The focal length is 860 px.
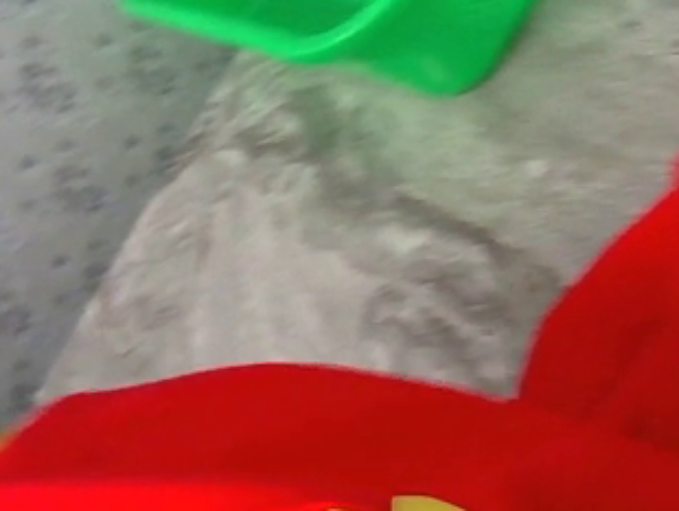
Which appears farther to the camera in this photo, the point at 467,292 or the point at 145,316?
the point at 145,316

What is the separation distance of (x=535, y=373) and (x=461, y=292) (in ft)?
0.34

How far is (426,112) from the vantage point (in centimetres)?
47.7

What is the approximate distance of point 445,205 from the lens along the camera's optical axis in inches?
16.93

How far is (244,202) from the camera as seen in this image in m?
0.57

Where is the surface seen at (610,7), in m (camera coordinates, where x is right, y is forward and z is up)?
(0.132, 0.408, 0.121)

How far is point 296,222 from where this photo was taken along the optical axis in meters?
0.52

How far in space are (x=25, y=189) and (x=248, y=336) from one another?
292mm

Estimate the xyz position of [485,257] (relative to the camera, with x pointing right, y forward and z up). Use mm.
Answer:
(68, 395, -1)

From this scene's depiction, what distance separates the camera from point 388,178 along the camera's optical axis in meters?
0.47

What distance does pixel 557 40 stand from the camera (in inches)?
16.72

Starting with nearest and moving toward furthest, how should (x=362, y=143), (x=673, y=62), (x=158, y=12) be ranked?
1. (x=673, y=62)
2. (x=362, y=143)
3. (x=158, y=12)

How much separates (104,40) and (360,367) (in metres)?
0.41

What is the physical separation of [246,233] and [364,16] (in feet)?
0.70

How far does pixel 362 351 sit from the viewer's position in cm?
42.7

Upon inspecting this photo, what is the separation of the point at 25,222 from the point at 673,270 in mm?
561

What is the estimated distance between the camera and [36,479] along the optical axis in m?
0.15

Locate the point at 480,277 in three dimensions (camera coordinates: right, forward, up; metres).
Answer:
(0.065, 0.391, -0.010)

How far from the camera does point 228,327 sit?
0.52m

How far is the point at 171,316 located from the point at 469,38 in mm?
276

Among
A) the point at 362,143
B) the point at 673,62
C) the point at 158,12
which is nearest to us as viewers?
the point at 673,62

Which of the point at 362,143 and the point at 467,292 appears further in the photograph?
the point at 362,143

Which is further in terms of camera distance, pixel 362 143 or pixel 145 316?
pixel 145 316
